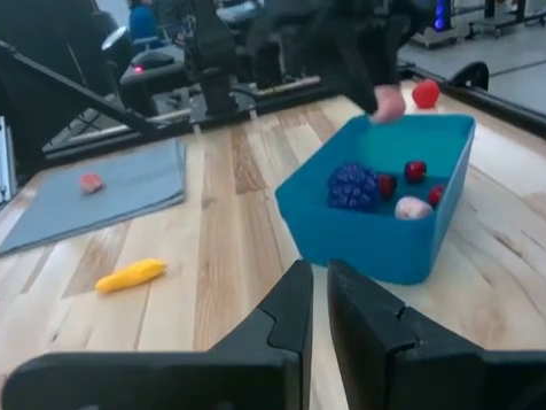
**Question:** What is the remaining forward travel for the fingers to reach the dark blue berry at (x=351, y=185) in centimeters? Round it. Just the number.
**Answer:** 24

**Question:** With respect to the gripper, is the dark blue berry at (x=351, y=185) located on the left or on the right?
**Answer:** right

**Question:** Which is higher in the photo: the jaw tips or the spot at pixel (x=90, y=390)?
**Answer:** the jaw tips

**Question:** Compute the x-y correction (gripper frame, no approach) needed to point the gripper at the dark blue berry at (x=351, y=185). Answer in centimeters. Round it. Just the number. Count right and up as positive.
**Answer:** [5, -5]

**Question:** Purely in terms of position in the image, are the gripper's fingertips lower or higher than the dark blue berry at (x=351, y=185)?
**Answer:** lower

